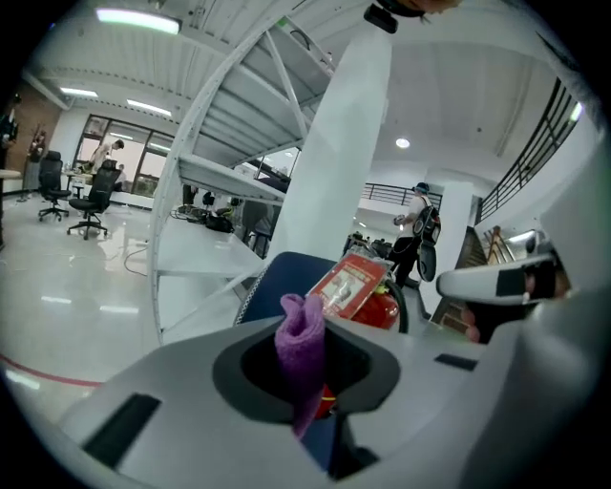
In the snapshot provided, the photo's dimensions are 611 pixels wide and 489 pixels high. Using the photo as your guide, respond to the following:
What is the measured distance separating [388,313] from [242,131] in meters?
1.273

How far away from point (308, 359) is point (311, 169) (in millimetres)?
570

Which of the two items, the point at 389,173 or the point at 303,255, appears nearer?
the point at 303,255

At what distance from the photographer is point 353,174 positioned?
1.761ft

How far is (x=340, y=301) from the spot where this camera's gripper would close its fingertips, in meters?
0.134

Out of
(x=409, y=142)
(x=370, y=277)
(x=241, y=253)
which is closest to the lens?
(x=370, y=277)

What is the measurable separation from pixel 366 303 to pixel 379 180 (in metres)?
7.027

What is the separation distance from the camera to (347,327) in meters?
0.083

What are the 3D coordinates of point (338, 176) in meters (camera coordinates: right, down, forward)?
(0.124, -0.245, 0.480)

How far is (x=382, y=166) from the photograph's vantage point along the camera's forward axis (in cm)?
557.7

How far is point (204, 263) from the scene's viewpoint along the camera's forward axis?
57.9 cm

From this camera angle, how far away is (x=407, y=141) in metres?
3.907

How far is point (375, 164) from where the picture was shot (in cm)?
573.2

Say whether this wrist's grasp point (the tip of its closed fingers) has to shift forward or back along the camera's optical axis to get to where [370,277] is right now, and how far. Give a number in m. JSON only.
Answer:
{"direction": "forward", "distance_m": 0.116}

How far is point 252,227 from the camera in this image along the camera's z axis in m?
1.487

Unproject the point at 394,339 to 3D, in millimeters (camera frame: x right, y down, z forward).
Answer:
(49, 51, 61)

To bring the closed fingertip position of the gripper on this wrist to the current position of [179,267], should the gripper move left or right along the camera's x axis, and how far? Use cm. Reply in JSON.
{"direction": "left", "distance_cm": 49.2}

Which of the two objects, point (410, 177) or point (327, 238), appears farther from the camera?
point (410, 177)

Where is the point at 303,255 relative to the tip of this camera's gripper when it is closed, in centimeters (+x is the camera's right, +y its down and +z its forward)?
(-1.0, -1.9, 33.9)

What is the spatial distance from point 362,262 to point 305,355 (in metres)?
0.215

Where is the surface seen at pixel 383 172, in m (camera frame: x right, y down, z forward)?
(3.544, -3.223, 5.560)

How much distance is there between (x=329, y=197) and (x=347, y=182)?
116 mm

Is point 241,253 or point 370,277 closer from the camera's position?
point 370,277

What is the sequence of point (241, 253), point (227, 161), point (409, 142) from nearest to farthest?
point (241, 253), point (227, 161), point (409, 142)

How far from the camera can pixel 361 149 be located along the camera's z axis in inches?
20.56

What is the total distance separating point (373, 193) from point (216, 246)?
6752mm

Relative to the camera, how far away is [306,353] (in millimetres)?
72
